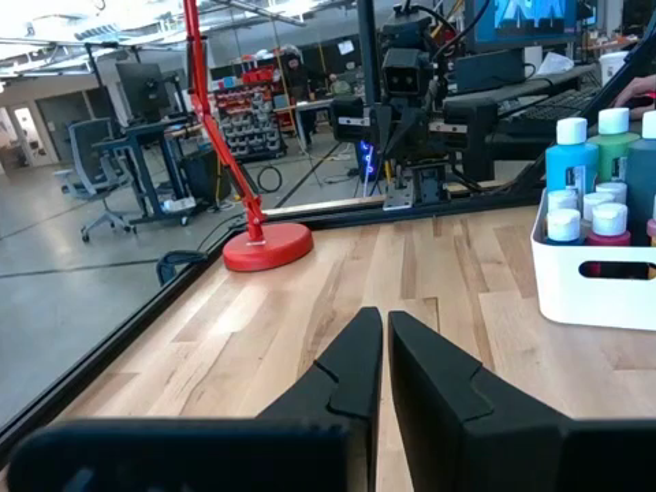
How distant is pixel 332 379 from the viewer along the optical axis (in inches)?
2.73

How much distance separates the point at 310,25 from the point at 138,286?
2666 millimetres

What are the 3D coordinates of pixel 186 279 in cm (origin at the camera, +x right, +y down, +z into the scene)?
(-17.7, 4.2, 56.0)

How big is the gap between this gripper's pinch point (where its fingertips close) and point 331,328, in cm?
29.9

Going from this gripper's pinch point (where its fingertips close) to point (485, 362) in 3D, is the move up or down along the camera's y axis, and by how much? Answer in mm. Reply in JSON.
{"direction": "down", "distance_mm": 66}

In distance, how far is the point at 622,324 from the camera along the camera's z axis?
32.2cm

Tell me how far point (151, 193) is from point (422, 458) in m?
3.816

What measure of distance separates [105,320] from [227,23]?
2.807 meters

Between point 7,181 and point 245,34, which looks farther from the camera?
point 7,181

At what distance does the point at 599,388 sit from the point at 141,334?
42.0cm

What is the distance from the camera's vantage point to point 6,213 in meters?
4.770

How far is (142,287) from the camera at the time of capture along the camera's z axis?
8.326 ft

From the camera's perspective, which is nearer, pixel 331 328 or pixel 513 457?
pixel 513 457

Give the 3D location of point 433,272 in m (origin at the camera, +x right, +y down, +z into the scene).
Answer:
(0.107, 0.027, 0.445)

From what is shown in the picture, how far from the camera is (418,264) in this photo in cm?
46.8

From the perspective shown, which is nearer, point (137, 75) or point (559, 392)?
point (559, 392)

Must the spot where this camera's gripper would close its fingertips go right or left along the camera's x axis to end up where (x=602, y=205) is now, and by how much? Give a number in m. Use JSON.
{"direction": "right", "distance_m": 0.206}

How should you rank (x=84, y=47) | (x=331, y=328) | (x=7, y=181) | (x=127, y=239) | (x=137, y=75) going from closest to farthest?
1. (x=331, y=328)
2. (x=127, y=239)
3. (x=137, y=75)
4. (x=84, y=47)
5. (x=7, y=181)

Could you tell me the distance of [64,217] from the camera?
420.7cm

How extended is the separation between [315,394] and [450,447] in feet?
0.069

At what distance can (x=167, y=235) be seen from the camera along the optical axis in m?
3.212

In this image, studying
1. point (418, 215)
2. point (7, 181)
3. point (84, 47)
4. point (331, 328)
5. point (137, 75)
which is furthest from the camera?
point (7, 181)

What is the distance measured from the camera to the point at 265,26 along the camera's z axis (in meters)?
3.874

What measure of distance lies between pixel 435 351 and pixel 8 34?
5127 millimetres

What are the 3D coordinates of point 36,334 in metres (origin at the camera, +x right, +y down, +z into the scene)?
(-1.525, 0.461, 2.339)

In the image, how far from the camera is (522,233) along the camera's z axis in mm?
471

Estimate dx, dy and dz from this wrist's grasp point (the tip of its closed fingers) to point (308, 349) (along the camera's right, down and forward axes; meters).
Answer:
(-0.031, 0.069, 0.275)
